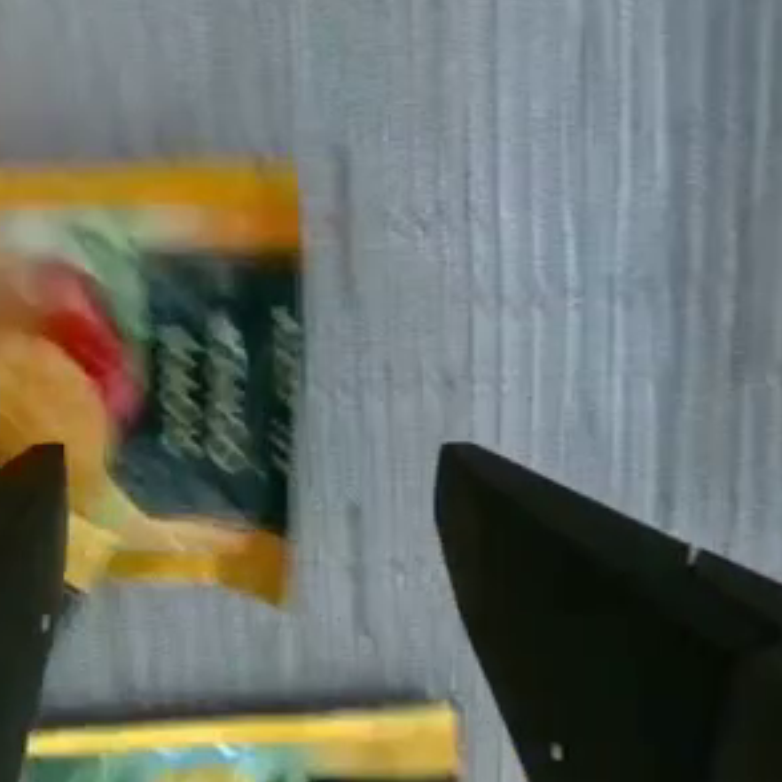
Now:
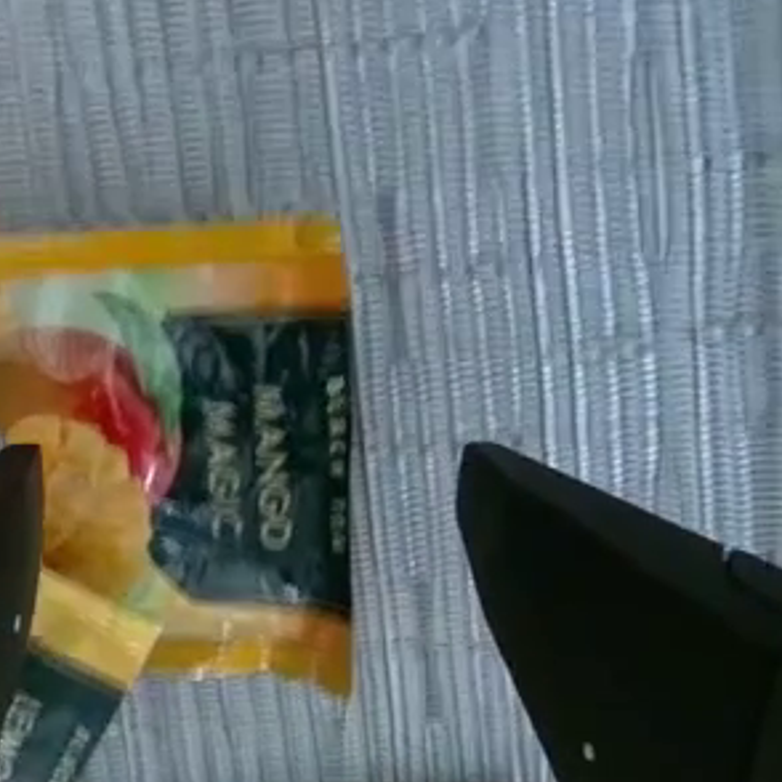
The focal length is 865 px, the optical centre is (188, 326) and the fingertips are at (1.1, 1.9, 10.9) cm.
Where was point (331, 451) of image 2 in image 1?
[279, 383]
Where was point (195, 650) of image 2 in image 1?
[147, 561]
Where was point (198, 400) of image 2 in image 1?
[160, 331]
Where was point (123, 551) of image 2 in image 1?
[85, 466]
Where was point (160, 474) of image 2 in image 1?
[124, 398]
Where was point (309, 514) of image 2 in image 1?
[258, 441]
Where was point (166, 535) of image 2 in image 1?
[128, 457]
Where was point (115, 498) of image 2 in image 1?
[81, 416]
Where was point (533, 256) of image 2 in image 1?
[471, 214]
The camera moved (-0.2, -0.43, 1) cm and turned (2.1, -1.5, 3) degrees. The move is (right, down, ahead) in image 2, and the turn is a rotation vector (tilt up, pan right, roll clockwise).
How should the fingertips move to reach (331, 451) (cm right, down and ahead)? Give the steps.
Match in image 1: (279, 383)
Lens distortion: small
Without the rotation = (279, 383) rotated by (-2.1, 1.5, -3) degrees = (306, 410)
Disparity in y = 410 - 451 = -41 px
Pixels from centre = 410 - 326 = 84 px
Depth = (focal length × move down - pixels from centre × move ahead) / disparity = (865 × (-0.43) - 84 × 1) / (-41) = (-371.95 - 84) / (-41) = -455.95 / (-41) = 11.1 cm
Right of the camera = (x - centre x) × depth / focal length = (331 - 188) × 11.1 / 865 = 1.8 cm
Down from the camera = (y - centre y) × depth / focal length = (451 - 326) × 11.1 / 865 = 1.6 cm
From the fingertips = (right, down, depth) - fingertips = (1.8, 1.6, 11.1) - (1.1, 1.9, 10.9) = (0.7, -0.3, 0.2) cm
Between the fingers? yes
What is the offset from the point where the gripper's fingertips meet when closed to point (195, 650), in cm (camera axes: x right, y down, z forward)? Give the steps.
Match in image 1: (147, 561)
Lens distortion: small
Without the rotation = (147, 561) rotated by (-2.1, 1.5, -3) degrees = (183, 596)
Disparity in y = 596 - 650 = -54 px
Pixels from centre = 596 - 326 = 270 px
Depth = (focal length × move down - pixels from centre × move ahead) / disparity = (865 × (-0.43) - 270 × 1) / (-54) = (-371.95 - 270) / (-54) = -641.95 / (-54) = 11.9 cm
Right of the camera = (x - centre x) × depth / focal length = (195 - 188) × 11.9 / 865 = 0.1 cm
Down from the camera = (y - centre y) × depth / focal length = (650 - 326) × 11.9 / 865 = 4.5 cm
From the fingertips = (right, down, depth) - fingertips = (0.1, 4.5, 11.9) - (1.1, 1.9, 10.9) = (-1.0, 2.6, 1.0) cm
Between the fingers? no
